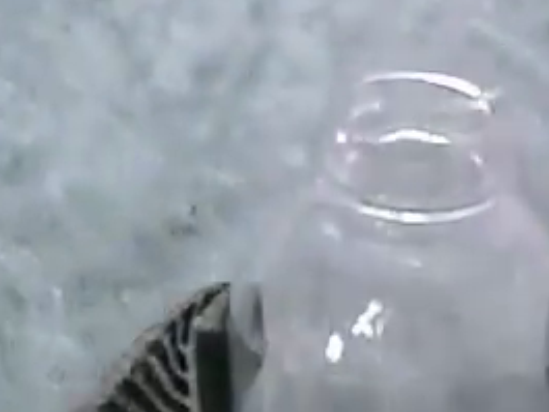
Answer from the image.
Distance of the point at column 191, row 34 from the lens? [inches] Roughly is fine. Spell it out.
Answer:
eleven inches
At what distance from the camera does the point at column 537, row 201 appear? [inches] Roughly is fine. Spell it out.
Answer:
ten inches
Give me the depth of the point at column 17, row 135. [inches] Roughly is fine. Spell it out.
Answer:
eleven inches
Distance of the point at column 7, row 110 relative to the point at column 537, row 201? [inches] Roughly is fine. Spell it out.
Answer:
six inches
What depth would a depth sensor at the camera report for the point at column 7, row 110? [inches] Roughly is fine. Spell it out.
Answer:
eleven inches
